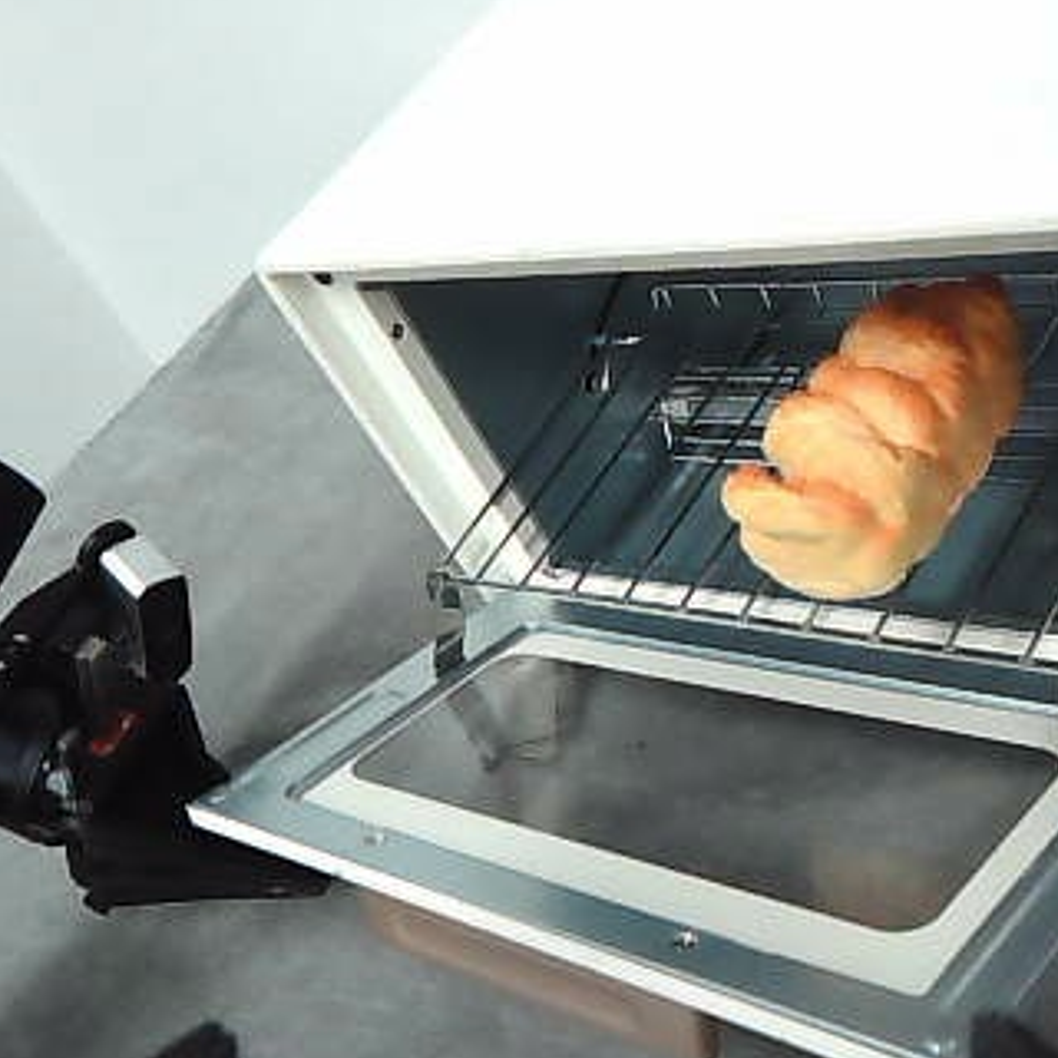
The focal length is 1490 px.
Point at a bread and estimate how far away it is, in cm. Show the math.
Pixel: (887, 434)
Opposite edges: (811, 377), (970, 489)
Apparent span = √((970 - 811)² + (489 - 377)²) = 194 px
True span ≈ 5.5 cm
Depth = focal length · true span / apparent span = 1490 · 5.5 / 194 = 42.2 cm
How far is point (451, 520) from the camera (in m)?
0.566
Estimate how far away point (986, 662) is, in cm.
45.8
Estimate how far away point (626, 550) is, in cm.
58.1
